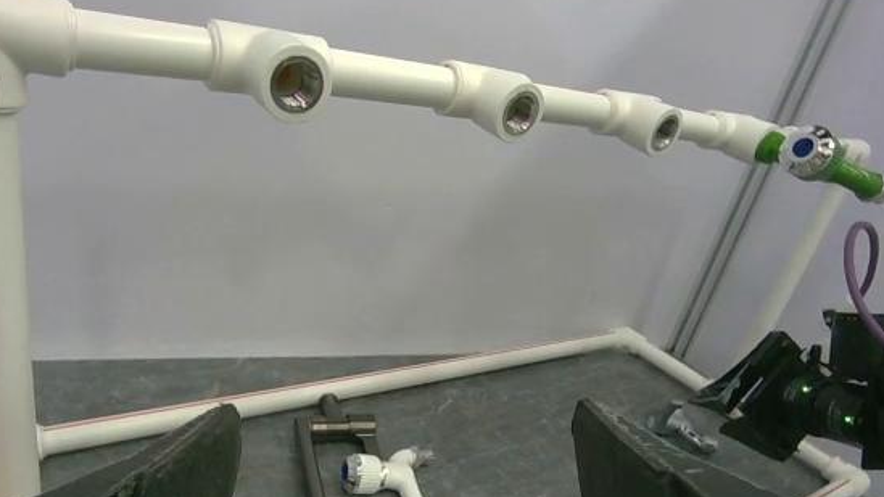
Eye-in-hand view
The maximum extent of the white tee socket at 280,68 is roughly 56 millimetres.
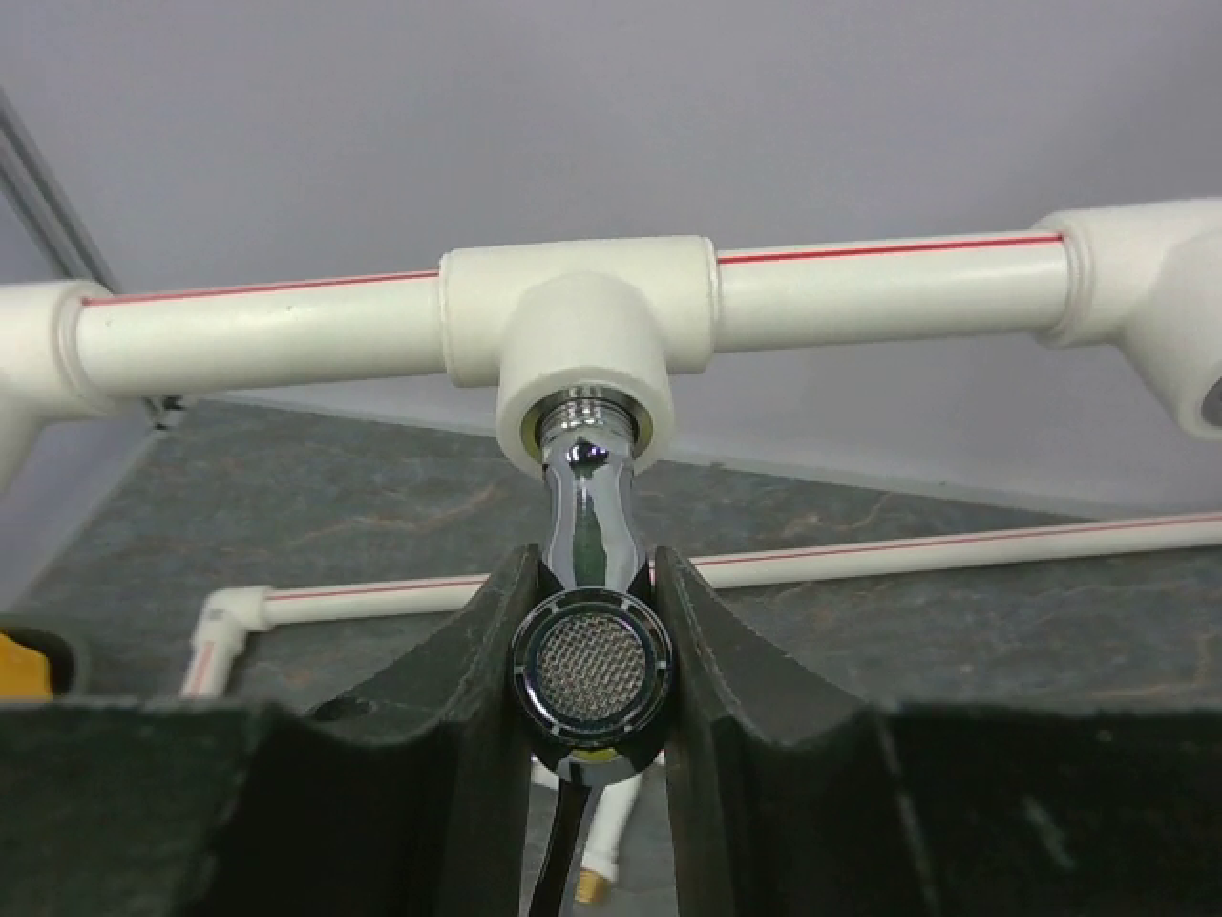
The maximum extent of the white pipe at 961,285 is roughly 78 millimetres.
